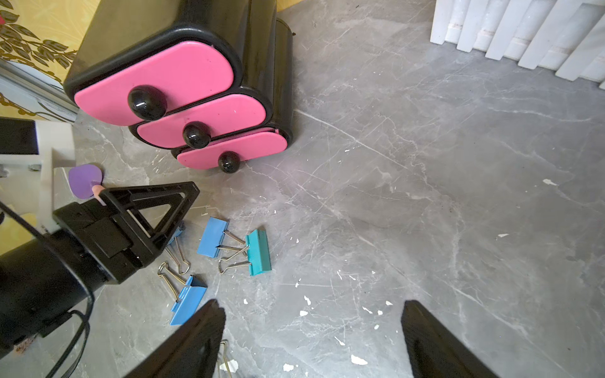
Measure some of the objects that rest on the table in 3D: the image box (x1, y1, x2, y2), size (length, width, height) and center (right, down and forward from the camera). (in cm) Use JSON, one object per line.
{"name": "blue binder clip", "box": [218, 229, 271, 276], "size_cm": [6.6, 4.9, 1.8], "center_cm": [-7.5, 8.5, 28.5]}

